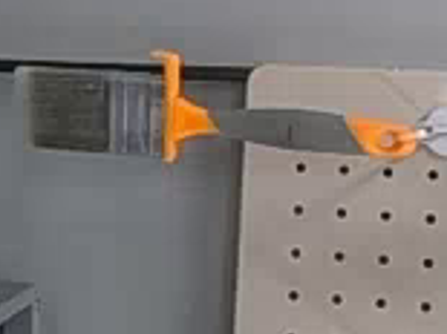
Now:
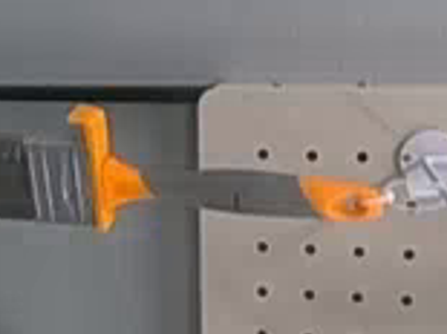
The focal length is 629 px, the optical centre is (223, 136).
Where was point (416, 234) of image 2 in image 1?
[437, 198]
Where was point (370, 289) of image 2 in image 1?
[395, 252]
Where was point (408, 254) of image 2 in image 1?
[430, 219]
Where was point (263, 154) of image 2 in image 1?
hidden
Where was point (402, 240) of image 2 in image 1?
[425, 205]
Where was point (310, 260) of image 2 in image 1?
[340, 224]
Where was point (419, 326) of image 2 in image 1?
[440, 289]
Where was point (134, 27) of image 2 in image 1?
[192, 20]
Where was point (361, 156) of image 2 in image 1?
hidden
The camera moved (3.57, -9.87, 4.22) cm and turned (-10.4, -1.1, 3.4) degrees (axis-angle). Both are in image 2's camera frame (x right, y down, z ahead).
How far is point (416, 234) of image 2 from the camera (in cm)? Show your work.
Same point in image 1: (437, 198)
Lens distortion: small
Corrected for the turn = (437, 198) rotated by (10.4, 1.1, -3.4) degrees = (451, 70)
Shift in y = 70 - 234 = -164 px
Pixels from centre = 70 - 136 = -66 px
Depth = (focal length * move down - pixels from centre * move ahead) / shift = (629 * (-9.87) - (-66) * 4.22) / (-164) = (-6208.23 - (-278.52)) / (-164) = -5929.71 / (-164) = 36.2 cm
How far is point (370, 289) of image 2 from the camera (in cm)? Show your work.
Same point in image 1: (395, 252)
Lens distortion: small
Corrected for the turn = (395, 252) rotated by (10.4, 1.1, -3.4) degrees = (409, 126)
Shift in y = 126 - 289 = -163 px
Pixels from centre = 126 - 136 = -10 px
Depth = (focal length * move down - pixels from centre * move ahead) / shift = (629 * (-9.87) - (-10) * 4.22) / (-163) = (-6208.23 - (-42.2)) / (-163) = -6166.03 / (-163) = 37.8 cm
